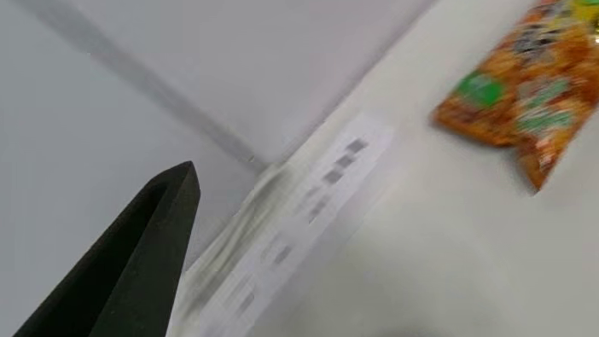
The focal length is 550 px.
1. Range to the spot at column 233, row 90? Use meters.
The camera is 0.432 m from the spot at column 233, row 90.
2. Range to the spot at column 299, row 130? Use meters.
The camera is 0.475 m from the spot at column 299, row 130.
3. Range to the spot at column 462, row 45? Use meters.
The camera is 0.431 m from the spot at column 462, row 45.
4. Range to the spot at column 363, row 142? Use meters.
The camera is 0.404 m from the spot at column 363, row 142.
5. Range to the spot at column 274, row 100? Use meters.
The camera is 0.454 m from the spot at column 274, row 100.
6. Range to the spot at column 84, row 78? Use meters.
The camera is 0.385 m from the spot at column 84, row 78.
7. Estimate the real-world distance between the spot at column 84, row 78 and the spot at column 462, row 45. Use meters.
About 0.275 m, straight-line.
